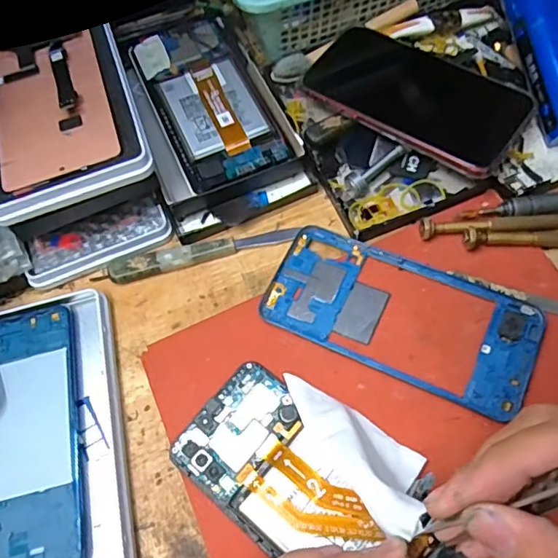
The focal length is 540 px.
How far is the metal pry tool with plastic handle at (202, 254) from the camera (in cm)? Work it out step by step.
Opposite edges: (108, 276), (300, 228)
Real size: about 13.2 cm
Size in pixels = sqrt((300 - 108)^2 + (276 - 228)^2) = 198 px
Distance from the camera = focal length * real size / size in pixels = 540 * 13.2 / 198 = 36.0 cm
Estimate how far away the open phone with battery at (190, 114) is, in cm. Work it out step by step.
Opposite edges: (169, 28), (246, 177)
Real size: about 12.4 cm
Size in pixels = sqrt((246 - 169)^2 + (177 - 28)^2) = 168 px
Distance from the camera = focal length * real size / size in pixels = 540 * 12.4 / 168 = 39.9 cm
